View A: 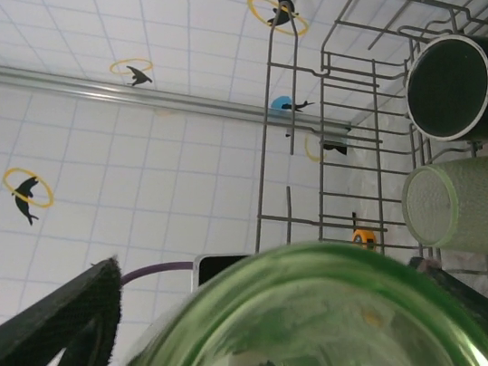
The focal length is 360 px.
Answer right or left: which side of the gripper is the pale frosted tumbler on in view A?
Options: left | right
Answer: right
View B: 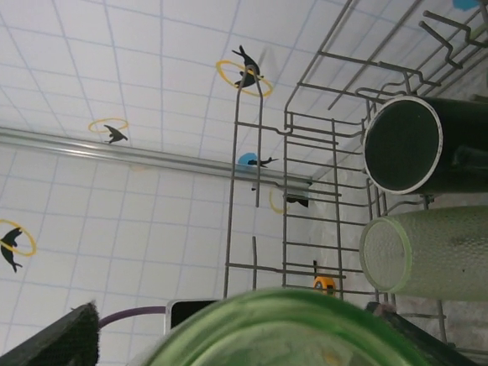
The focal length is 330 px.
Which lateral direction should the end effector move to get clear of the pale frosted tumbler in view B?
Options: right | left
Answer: left
